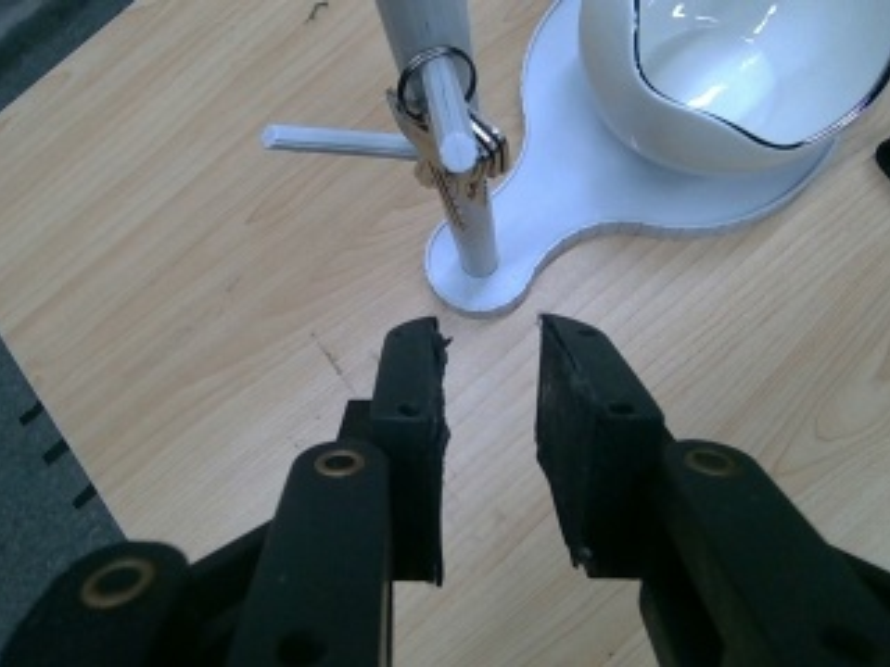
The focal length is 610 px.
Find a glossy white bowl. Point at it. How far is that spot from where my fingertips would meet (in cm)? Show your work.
Where the fingertips would meet: at (480, 373), depth ≈ 11.4 cm
Glossy white bowl: at (732, 79), depth ≈ 31.2 cm
Forward = object depth − fingertip depth = 31.2 − 11.4 = 19.8 cm
Right of the fingertips ≈ 14.9 cm
Down from the fingertips ≈ -14.0 cm
Total distance = √(forward² + right² + down²) = √(19.8² + 14.9² + (-14.0)²) = 28.5 cm
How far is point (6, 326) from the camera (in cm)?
36.4
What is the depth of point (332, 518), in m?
0.063
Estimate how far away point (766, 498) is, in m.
0.065
